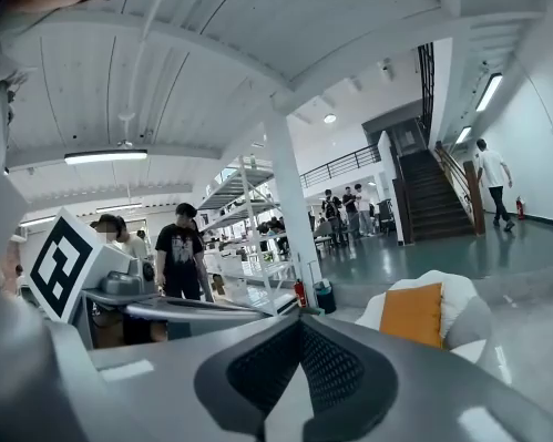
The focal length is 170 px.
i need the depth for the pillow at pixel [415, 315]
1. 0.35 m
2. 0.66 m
2.
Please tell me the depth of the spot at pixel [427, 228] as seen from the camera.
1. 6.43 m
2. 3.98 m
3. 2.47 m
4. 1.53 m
3.
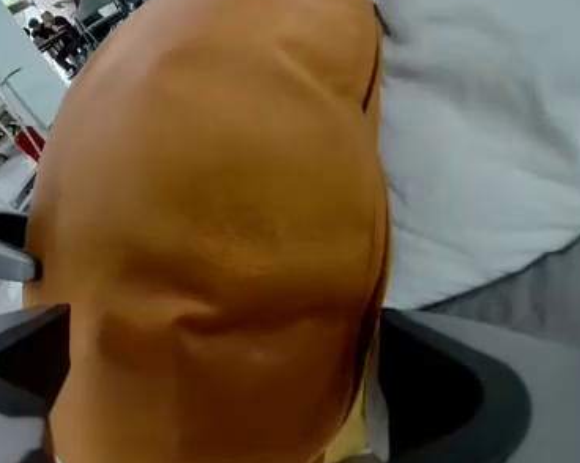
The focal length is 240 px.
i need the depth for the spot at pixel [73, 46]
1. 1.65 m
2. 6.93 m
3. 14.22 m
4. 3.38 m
1.
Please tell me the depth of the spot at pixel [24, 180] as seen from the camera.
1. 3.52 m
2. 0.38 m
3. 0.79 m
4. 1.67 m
3.
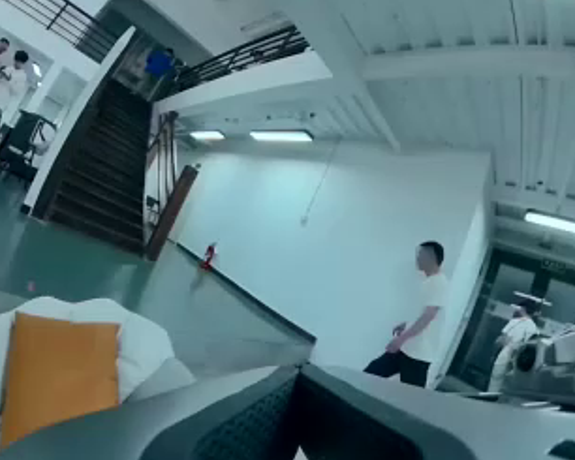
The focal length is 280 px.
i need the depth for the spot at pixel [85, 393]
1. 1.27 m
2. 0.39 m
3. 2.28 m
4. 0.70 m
4.
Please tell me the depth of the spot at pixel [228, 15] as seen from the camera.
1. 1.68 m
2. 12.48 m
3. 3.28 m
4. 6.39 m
4.
